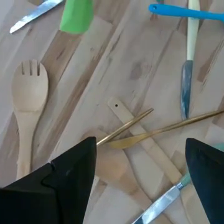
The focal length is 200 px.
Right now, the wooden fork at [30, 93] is 0.277m from the gripper tips.
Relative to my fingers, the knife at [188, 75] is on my right.
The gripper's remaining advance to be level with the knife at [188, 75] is 0.256m.
